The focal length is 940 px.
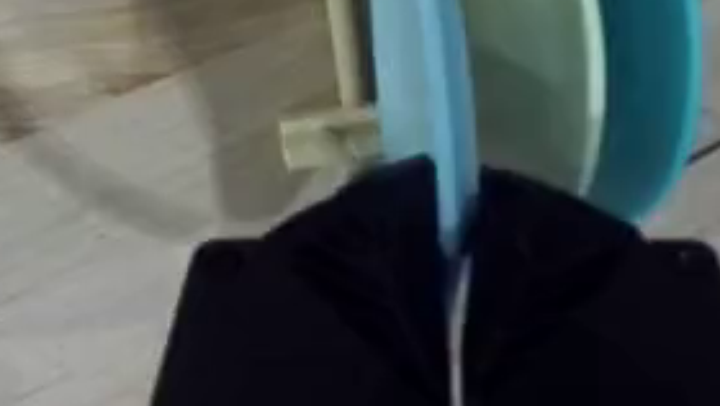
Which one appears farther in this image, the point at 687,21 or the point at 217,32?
the point at 217,32

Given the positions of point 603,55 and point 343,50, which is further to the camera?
point 343,50

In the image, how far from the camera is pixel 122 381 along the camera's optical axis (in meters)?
0.324

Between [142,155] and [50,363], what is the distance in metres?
0.074

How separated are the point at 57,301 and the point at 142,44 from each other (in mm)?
87

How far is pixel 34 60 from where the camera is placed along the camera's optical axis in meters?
0.291

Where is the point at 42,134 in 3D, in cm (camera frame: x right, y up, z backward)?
(-9.7, 2.1, -29.8)

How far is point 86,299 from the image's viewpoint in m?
0.314

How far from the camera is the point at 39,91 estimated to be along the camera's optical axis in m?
0.294

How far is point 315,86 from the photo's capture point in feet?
1.012

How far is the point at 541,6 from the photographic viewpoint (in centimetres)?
21.3

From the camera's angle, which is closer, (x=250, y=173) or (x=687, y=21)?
(x=687, y=21)

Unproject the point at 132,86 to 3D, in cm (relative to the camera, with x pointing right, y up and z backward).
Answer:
(-7.0, 3.7, -29.8)

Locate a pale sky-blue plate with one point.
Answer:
[415, 29]

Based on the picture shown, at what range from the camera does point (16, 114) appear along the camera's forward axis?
29.4 centimetres

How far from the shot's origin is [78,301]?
31.4cm
